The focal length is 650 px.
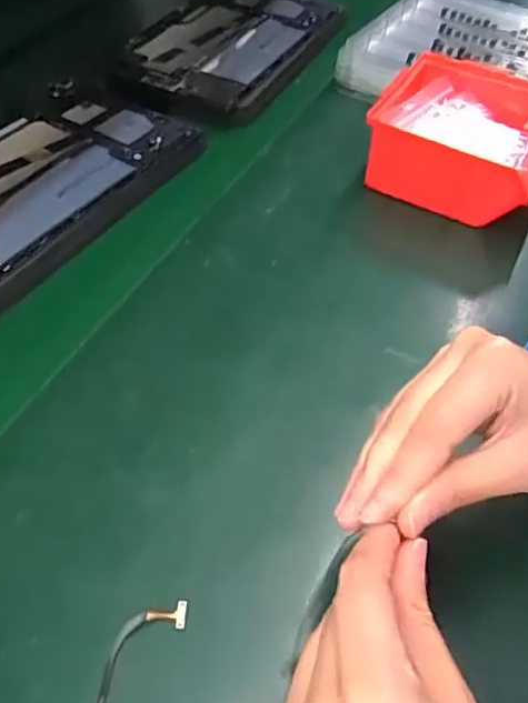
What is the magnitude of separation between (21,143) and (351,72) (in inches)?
11.90

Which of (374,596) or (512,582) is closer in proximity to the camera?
(374,596)

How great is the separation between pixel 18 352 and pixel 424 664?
28.8 centimetres

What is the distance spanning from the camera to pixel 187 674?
0.988ft

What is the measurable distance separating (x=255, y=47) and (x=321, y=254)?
29.4 cm

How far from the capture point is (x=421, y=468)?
25.0cm

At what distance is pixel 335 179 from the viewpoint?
20.88 inches

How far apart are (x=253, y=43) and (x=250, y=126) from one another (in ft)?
0.428

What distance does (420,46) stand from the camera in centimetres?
59.5

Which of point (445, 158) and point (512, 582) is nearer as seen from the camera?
point (512, 582)

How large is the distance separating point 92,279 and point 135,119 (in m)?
0.182

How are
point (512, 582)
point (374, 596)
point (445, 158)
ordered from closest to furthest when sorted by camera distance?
1. point (374, 596)
2. point (512, 582)
3. point (445, 158)

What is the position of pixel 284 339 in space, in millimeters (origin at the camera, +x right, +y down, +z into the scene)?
(14, -11, 420)

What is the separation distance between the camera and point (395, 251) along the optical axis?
0.471m

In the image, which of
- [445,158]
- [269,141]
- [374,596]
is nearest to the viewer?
[374,596]

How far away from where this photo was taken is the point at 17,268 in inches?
16.95

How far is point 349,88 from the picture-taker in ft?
1.955

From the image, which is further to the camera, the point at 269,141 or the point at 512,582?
the point at 269,141

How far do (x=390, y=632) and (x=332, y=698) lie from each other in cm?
2.5

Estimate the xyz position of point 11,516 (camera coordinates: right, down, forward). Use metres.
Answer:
(-0.124, 0.079, 0.339)

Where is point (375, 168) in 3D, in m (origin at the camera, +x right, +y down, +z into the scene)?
(0.087, -0.145, 0.484)

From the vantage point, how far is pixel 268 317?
0.431 meters

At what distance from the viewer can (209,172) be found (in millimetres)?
517
